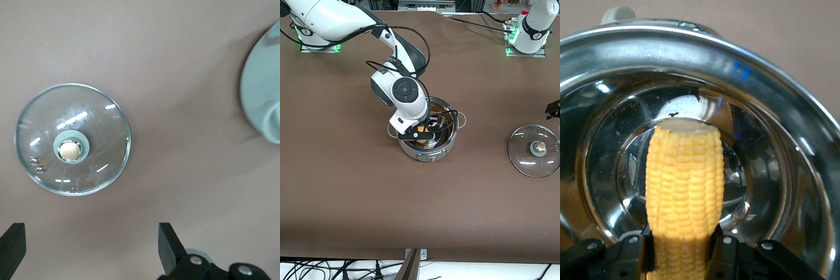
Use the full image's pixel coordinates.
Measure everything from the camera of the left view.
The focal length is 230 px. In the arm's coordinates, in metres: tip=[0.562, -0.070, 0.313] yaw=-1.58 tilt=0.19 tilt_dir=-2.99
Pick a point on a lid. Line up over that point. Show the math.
Lid: at (72, 138)
Spot straight below the gripper: (96, 130)
Error right in the image ≈ -0.047 m
Error up in the image ≈ -0.006 m
Image right, in the arm's axes = (cos(yaw), sin(yaw)) = (cos(-1.58), sin(-1.58)) = (-0.009, -1.000)
Image up, in the arm's axes = (-sin(yaw), cos(yaw)) = (1.000, -0.009)
Move = error right · image right + error up · image up = -0.047 · (-0.009, -1.000) + (-0.006) · (1.000, -0.009) = (-0.006, 0.047) m
Goal = tip + move = (0.562, -0.070) + (-0.006, 0.047) = (0.556, -0.023) m
Distance to move = √((-0.006)² + 0.047²) = 0.047 m
Lined up before the move (within 0.02 m)? 0.047 ≥ 0.02, so no
